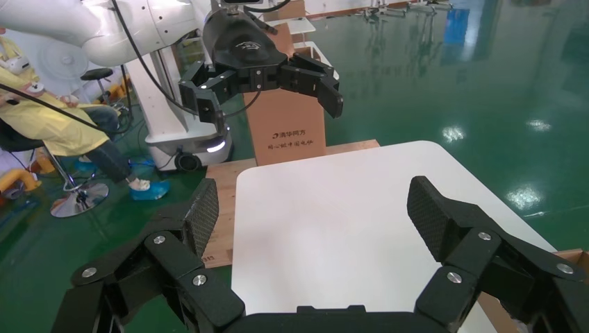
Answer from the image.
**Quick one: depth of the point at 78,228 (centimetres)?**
164.5

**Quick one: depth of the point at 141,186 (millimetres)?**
1673

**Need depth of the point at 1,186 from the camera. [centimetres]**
184.7

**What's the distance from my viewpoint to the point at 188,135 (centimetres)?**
170.0

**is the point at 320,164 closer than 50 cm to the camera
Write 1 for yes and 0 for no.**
0

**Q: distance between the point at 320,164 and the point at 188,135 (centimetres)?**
120.1

